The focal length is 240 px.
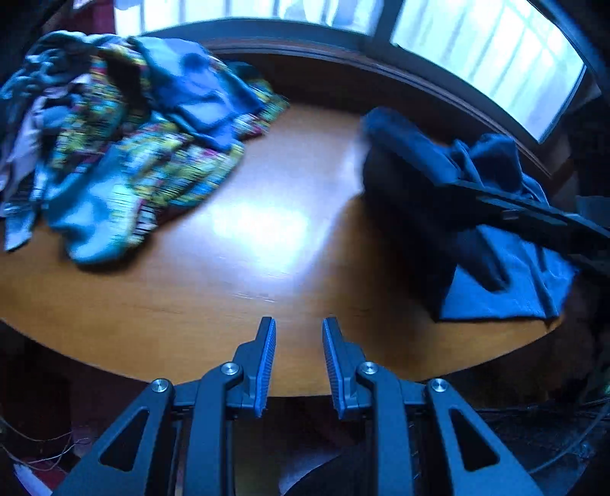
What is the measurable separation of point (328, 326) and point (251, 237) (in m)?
0.132

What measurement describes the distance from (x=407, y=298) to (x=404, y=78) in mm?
385

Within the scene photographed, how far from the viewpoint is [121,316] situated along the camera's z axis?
0.536 feet

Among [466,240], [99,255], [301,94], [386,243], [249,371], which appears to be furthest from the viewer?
[301,94]

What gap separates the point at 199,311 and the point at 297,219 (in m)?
0.128

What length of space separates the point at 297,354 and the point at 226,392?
116 millimetres

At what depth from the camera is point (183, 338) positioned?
0.168 meters

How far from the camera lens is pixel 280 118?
31.5cm

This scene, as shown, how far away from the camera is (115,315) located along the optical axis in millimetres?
162

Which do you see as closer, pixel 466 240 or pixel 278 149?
pixel 466 240

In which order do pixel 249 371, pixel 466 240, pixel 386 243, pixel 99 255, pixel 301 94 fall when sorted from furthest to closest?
pixel 301 94 → pixel 386 243 → pixel 99 255 → pixel 466 240 → pixel 249 371

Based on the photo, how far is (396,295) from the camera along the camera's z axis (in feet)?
0.701

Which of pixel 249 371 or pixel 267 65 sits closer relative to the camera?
pixel 249 371

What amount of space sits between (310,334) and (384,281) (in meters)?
0.089

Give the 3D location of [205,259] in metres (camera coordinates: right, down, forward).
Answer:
(-0.086, 0.000, 0.201)

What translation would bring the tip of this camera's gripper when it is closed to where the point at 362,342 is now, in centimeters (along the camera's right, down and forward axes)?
(5.3, 3.6, 5.9)

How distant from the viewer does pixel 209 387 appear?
0.066 meters

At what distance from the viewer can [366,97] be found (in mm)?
334

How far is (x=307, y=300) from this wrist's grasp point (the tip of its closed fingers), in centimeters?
6.9

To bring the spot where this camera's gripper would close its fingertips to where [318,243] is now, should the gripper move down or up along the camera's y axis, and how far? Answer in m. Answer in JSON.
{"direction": "up", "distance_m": 0.051}

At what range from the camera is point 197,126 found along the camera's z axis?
0.217 meters

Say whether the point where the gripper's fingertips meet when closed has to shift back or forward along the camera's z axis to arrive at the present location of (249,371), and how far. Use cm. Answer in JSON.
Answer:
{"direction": "back", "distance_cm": 5.1}

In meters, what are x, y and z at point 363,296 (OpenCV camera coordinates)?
(0.056, 0.033, 0.208)

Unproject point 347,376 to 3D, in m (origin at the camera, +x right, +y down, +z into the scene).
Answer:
(0.017, 0.042, 0.077)

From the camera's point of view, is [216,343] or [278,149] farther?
[278,149]

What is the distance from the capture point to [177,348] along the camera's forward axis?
164 millimetres

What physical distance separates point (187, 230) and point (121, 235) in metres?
0.068
